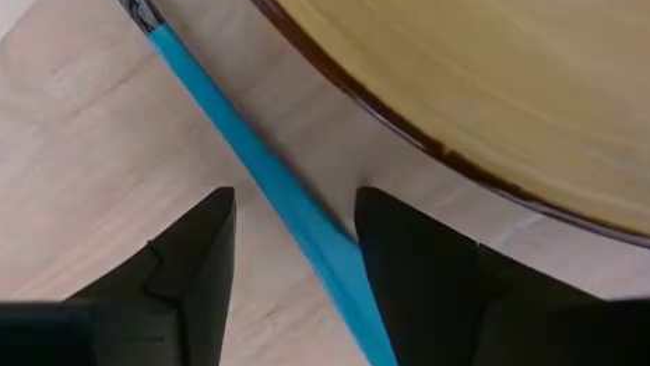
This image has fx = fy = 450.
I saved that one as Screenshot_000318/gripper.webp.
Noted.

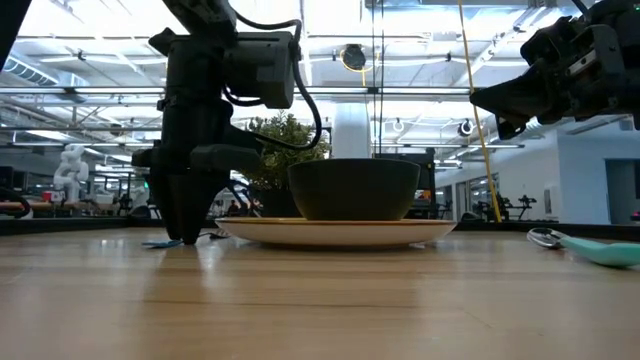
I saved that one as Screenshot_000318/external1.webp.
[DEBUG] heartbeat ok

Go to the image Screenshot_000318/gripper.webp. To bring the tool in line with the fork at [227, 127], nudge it left.
